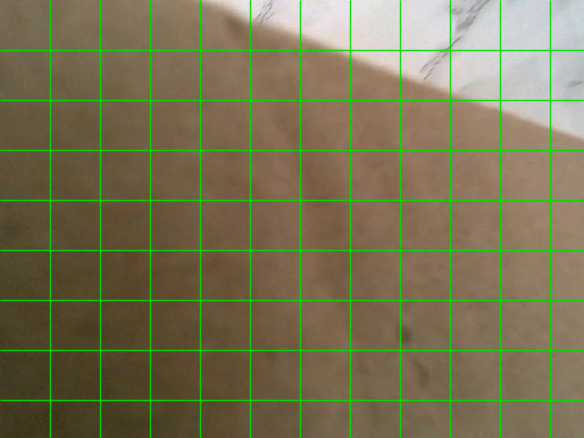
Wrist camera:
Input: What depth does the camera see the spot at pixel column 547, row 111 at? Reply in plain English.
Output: It's about 7.8cm away.
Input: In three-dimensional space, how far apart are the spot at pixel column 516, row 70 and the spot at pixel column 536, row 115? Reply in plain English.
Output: Straight line: 1.1cm.
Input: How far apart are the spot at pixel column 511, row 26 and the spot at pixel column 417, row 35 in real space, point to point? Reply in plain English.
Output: My estimate is 2.4cm.
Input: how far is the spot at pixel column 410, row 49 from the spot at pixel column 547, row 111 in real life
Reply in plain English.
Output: The distance is about 4.0cm.
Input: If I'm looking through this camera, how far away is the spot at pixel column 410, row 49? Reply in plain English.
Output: Close to 10.0cm.
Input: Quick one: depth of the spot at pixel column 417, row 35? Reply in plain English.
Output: Around 9.8cm.
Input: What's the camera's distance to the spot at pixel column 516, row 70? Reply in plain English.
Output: About 8.1cm from the camera.
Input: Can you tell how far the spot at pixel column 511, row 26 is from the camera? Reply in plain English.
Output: It's roughly 8.1cm from the lens.
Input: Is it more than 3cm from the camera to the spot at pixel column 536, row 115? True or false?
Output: True.
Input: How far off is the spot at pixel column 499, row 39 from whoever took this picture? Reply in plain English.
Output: It's about 8.3cm away.
